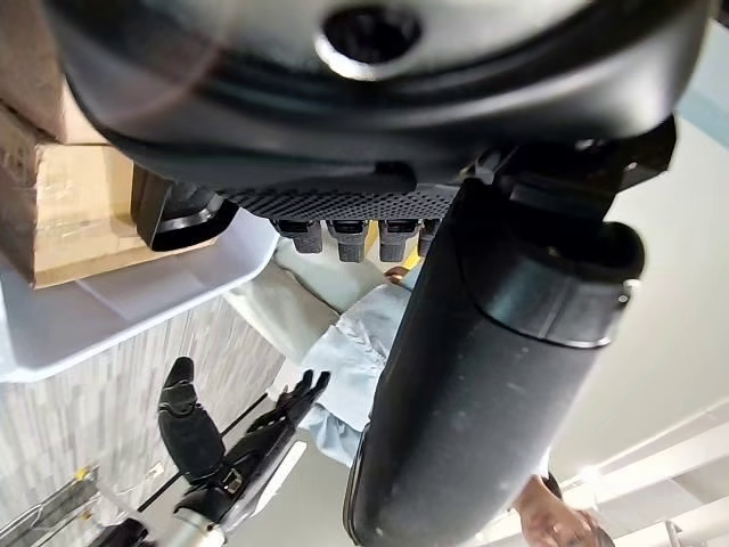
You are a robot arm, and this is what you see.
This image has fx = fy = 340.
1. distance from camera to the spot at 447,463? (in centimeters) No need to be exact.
Depth: 7 cm.
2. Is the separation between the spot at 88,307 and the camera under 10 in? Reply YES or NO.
NO
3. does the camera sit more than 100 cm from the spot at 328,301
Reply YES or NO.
NO
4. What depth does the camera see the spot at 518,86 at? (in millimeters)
It's about 43 mm away.
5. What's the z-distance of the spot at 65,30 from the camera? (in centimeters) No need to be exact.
Close to 4 cm.
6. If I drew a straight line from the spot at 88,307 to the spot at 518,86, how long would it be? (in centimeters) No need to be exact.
Straight line: 55 cm.
